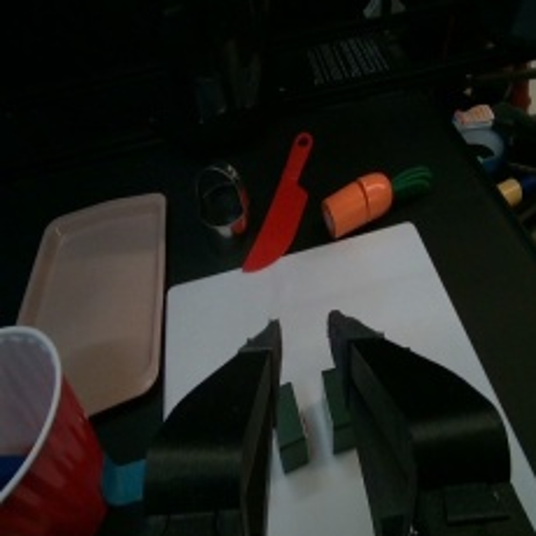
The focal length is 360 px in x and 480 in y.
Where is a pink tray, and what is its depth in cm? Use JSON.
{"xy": [96, 283], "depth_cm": 36.9}
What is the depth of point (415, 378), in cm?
8.9
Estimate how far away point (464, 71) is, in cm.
50.5
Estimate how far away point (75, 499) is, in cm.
22.1
